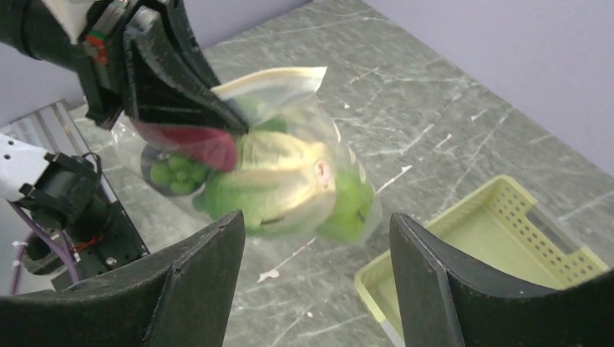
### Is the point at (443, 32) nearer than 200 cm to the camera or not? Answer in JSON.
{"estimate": true}

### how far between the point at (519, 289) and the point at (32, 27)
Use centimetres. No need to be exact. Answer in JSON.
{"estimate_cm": 27}

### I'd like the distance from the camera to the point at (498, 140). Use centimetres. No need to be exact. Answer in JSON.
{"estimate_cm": 67}

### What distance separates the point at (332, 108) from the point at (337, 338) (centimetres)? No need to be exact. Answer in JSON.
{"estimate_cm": 42}

